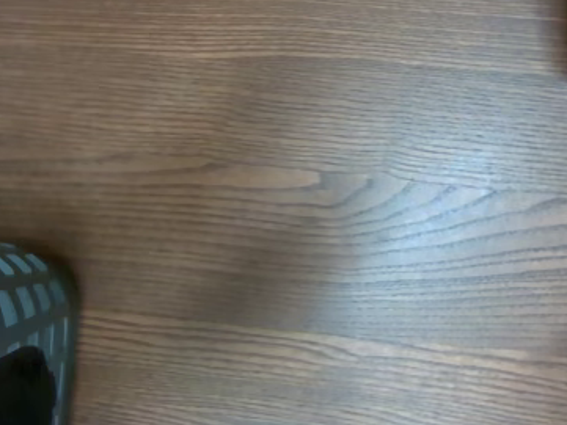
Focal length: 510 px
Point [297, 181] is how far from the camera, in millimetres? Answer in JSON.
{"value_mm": 389}

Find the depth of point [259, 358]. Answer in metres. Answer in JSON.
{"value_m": 0.392}

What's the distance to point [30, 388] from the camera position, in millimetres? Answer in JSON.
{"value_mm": 88}

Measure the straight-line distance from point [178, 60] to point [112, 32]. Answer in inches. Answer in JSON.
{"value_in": 2.3}

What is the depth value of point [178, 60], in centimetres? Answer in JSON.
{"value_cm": 39.5}

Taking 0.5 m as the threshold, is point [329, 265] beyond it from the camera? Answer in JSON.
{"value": false}

